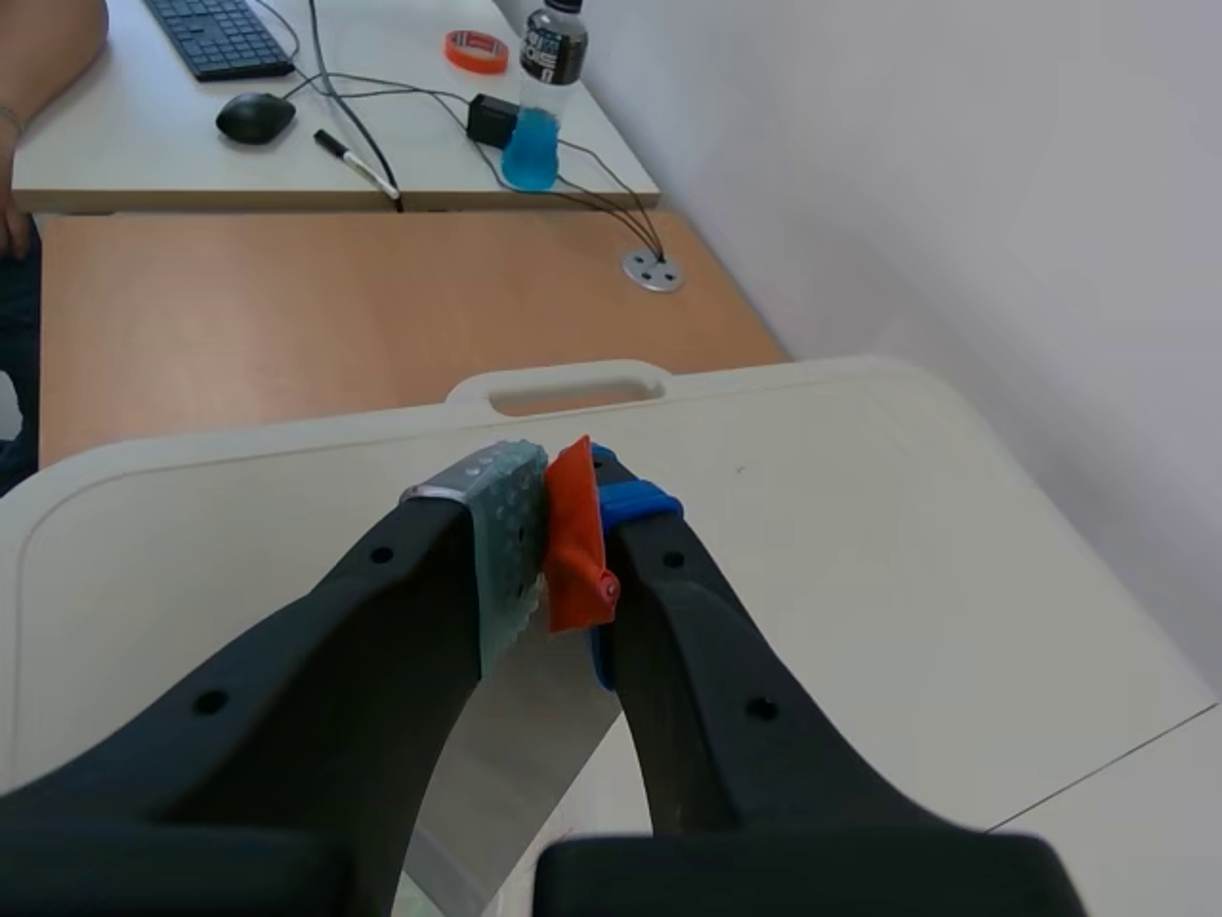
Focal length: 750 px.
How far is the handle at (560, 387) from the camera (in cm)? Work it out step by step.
Real size: about 12.8 cm
Edge pixels: (447, 400), (673, 376)
Size in the image = sqrt((673 - 447)^2 + (400 - 376)^2) = 227 px
Distance = focal length * real size / size in the image = 750 * 12.8 / 227 = 42.3 cm
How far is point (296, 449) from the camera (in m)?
0.331
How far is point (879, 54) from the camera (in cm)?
65.2
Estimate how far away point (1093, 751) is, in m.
0.349
